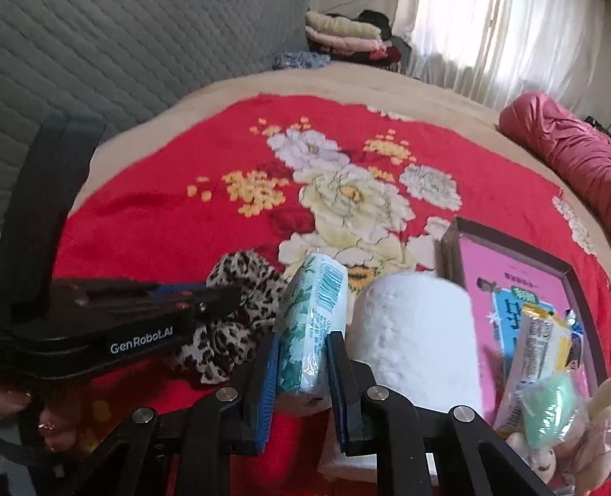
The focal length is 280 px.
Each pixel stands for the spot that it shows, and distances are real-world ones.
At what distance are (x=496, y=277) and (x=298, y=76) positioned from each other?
3.350 feet

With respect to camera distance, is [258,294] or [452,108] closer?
[258,294]

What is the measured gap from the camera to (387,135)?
522 mm

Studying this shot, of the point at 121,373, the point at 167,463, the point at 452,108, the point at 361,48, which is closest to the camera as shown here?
the point at 167,463

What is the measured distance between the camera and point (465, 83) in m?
2.009

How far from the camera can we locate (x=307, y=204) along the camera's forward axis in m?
0.326

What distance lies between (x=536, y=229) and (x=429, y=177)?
227 millimetres

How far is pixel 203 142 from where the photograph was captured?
42.4 cm

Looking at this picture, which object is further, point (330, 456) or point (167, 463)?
point (330, 456)

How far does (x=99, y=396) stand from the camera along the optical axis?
0.486 ft

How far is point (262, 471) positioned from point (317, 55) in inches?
67.27

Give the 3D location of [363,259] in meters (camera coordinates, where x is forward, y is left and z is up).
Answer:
(0.266, -0.056, -0.011)

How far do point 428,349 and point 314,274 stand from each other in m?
0.072

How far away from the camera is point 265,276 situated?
0.636 feet

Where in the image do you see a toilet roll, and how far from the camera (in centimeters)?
(419, 334), 13.6 centimeters

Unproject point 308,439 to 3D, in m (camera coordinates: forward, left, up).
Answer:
(0.150, -0.002, -0.123)

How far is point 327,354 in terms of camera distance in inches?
4.34

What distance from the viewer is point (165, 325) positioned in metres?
0.104
